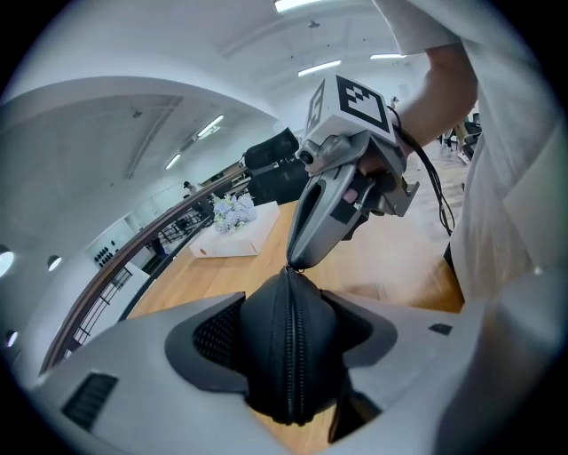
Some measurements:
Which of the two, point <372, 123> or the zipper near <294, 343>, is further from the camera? Point <372, 123>
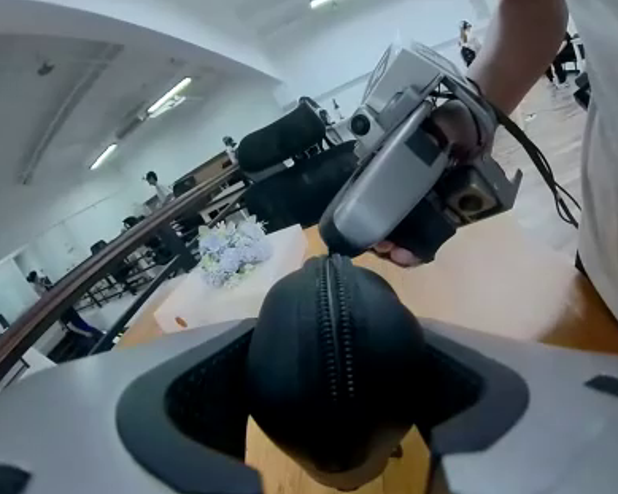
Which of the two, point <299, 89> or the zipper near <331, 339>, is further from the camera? Point <299, 89>
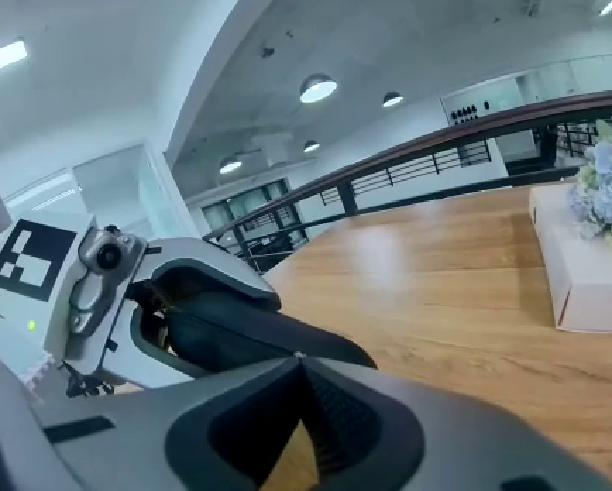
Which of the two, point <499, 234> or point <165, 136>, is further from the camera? Point <165, 136>
